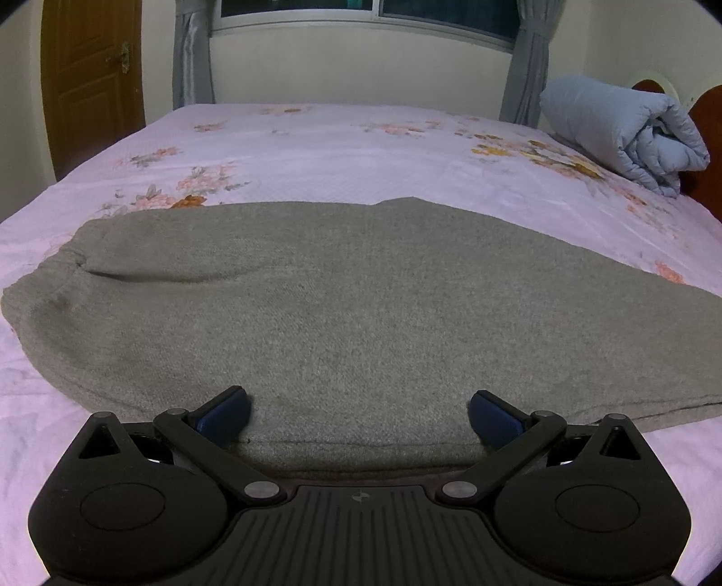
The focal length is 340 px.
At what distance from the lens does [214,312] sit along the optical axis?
0.19m

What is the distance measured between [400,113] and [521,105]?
0.99 m

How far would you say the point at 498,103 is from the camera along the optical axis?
4.786 ft

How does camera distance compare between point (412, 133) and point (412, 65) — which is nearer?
point (412, 133)

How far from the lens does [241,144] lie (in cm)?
55.4

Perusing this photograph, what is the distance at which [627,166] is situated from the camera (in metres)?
0.71

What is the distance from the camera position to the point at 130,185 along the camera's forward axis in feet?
1.31

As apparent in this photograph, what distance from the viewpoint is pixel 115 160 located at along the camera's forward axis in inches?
19.67

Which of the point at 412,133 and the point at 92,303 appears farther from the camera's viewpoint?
the point at 412,133

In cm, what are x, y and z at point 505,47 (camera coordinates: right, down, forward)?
(75.8, -141.9, 125.9)

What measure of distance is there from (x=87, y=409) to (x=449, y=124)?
3.254 ft

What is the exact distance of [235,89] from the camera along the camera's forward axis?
1.31 m

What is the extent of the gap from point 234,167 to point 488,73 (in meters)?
1.62

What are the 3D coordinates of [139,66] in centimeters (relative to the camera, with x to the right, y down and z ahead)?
(-114.5, -127.4, 109.4)

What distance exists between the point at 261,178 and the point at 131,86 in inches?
65.01

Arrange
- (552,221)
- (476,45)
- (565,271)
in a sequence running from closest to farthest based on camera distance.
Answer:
(565,271) < (552,221) < (476,45)

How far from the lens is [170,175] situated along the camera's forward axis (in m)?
0.43

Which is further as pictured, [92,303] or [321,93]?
[321,93]

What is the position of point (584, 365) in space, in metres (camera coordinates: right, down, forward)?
(0.136, 0.031, 0.174)

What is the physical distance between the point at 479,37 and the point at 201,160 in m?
1.65

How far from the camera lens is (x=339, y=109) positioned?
0.91 m

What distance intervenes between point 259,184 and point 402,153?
0.26 m

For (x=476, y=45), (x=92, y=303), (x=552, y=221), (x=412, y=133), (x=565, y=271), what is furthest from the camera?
(x=476, y=45)
